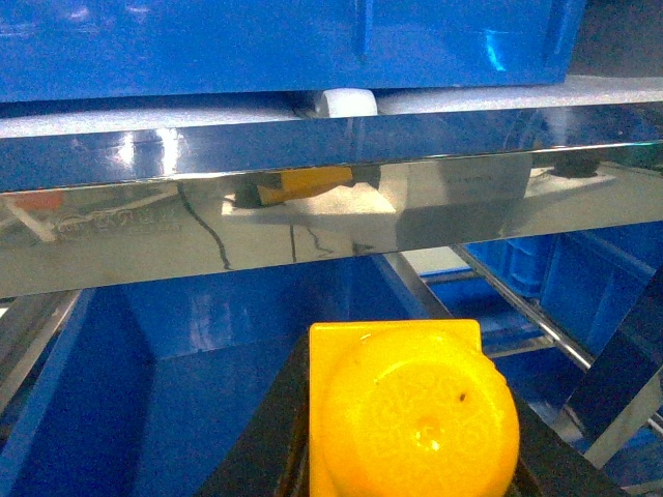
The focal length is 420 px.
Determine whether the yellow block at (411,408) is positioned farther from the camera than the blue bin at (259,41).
no
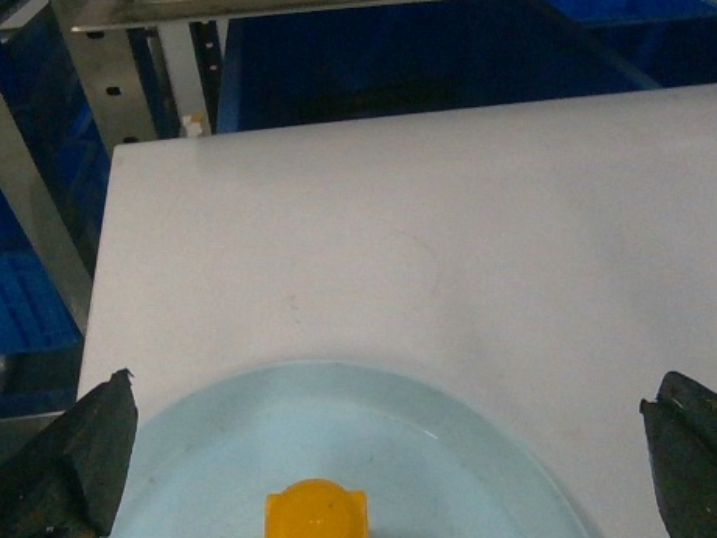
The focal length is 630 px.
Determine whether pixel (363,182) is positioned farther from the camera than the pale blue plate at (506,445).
yes
